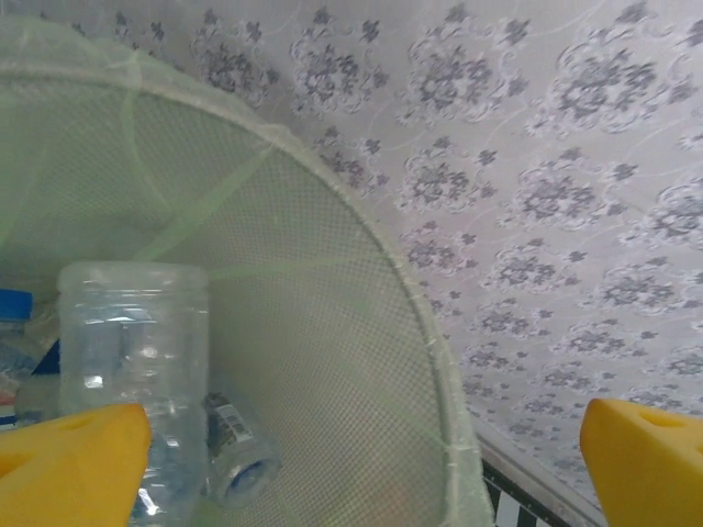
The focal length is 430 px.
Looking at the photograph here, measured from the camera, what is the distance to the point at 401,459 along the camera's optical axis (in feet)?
0.685

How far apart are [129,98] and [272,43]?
17.3cm

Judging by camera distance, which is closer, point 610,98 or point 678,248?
point 610,98

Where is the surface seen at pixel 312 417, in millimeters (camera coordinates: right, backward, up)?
(-27, -258, -92)

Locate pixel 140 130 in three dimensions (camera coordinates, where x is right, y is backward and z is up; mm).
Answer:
(-87, -171, 54)

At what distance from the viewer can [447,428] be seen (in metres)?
0.197

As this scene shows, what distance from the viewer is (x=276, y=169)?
0.649 ft

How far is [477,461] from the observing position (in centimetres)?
19.1

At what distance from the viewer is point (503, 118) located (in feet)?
0.917

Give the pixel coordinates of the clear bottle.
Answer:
(133,351)

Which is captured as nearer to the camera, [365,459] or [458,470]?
[458,470]

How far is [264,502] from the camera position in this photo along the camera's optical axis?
0.891 ft

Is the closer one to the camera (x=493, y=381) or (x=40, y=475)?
(x=40, y=475)

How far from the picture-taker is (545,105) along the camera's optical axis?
26.4 cm

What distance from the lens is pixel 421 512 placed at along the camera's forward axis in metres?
0.191

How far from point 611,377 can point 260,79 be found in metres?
0.446

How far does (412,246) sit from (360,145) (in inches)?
4.50

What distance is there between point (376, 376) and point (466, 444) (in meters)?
0.056
